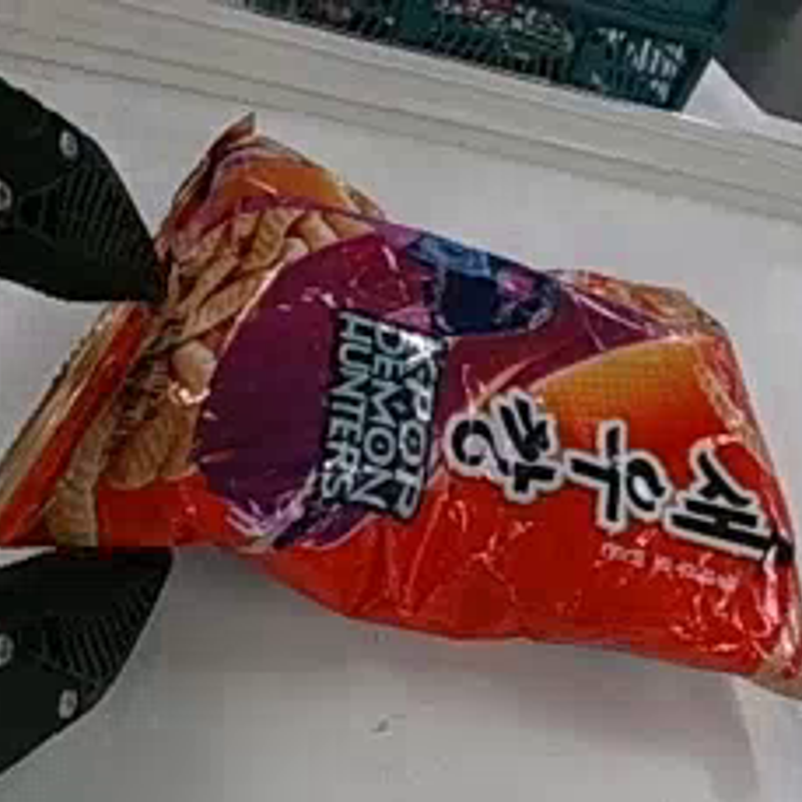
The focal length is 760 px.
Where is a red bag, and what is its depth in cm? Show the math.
Position in the image: (488, 471)
Endpoints: (401, 626), (486, 250)
Apparent size = √((486 - 401)² + (626 - 250)²) = 385 px
Actual size ≈ 10.6 cm
Distance = focal length × actual size / apparent size = 760 × 10.6 / 385 = 20.9 cm
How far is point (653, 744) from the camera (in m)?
0.204
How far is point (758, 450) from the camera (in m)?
0.221
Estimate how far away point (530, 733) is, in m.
0.197
